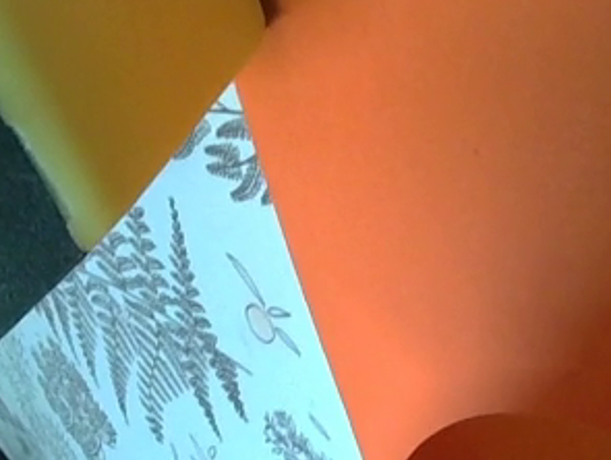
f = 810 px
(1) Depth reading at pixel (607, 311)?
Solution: 8.1 centimetres
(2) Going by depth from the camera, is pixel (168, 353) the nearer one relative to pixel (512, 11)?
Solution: no
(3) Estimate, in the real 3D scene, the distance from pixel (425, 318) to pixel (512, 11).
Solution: 4.4 centimetres
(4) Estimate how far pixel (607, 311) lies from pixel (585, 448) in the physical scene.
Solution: 1.8 centimetres
